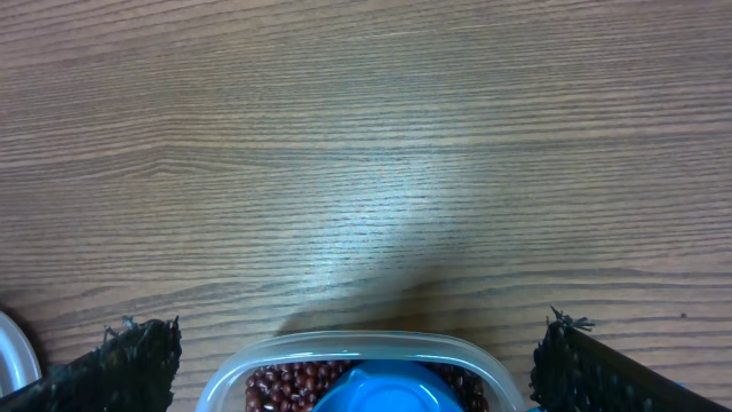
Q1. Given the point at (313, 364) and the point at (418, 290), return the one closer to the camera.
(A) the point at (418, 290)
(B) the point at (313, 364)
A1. B

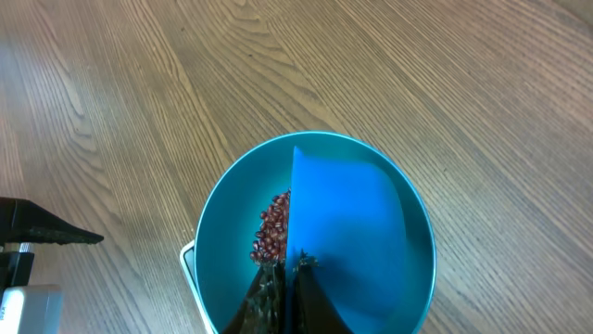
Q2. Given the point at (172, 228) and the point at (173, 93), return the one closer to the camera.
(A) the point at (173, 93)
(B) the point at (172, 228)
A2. B

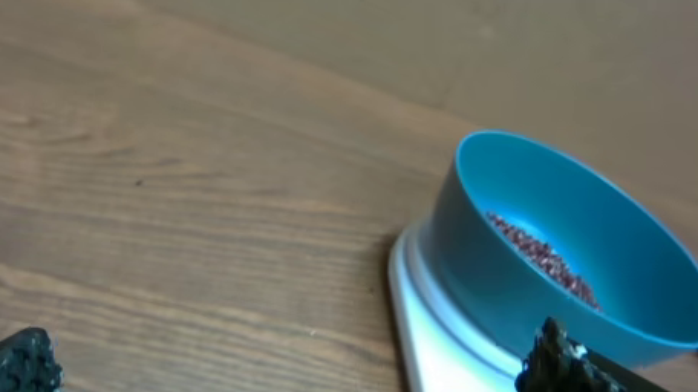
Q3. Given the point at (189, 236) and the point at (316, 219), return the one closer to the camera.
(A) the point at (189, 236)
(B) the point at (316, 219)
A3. A

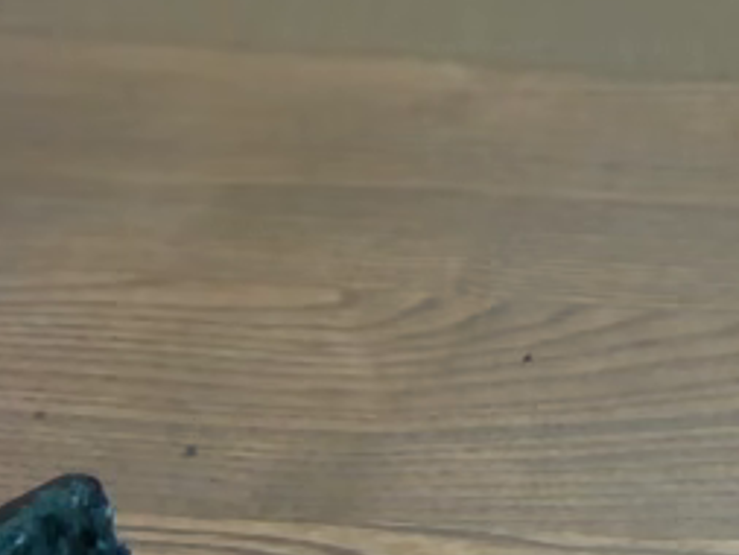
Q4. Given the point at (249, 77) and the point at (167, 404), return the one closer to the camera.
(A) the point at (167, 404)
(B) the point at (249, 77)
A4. A

